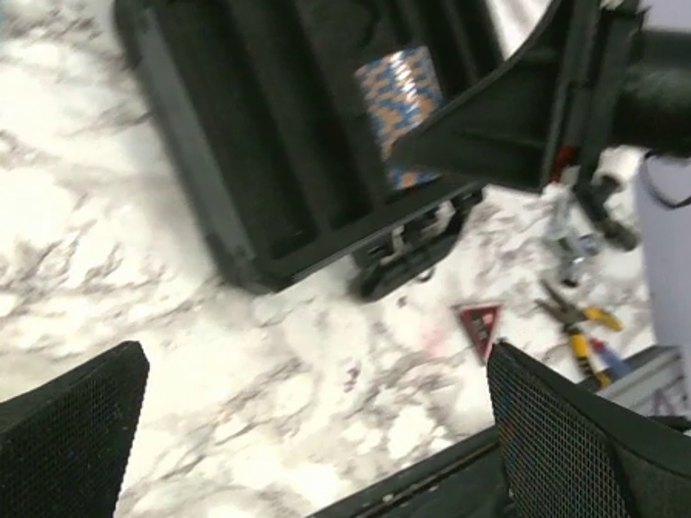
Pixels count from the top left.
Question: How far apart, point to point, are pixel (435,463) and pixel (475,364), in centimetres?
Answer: 10 cm

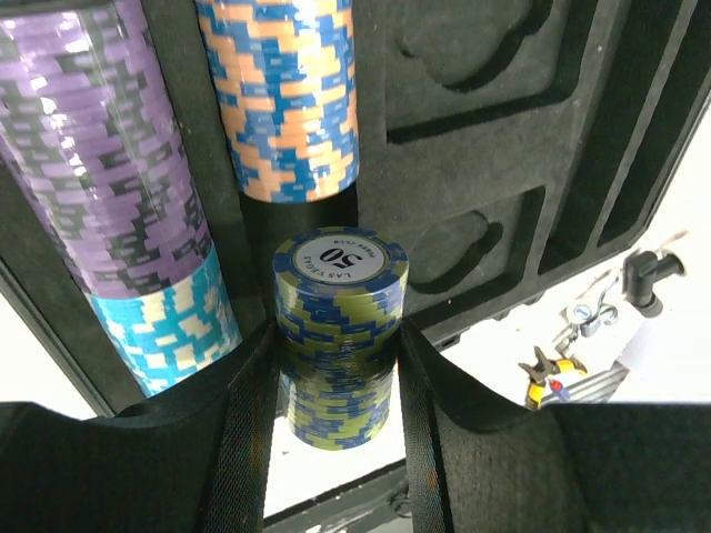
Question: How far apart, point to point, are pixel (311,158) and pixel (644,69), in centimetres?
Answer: 18 cm

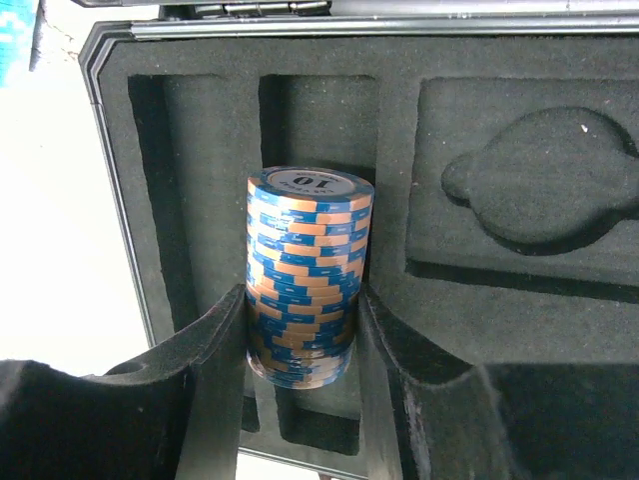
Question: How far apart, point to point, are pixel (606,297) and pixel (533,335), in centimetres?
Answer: 3 cm

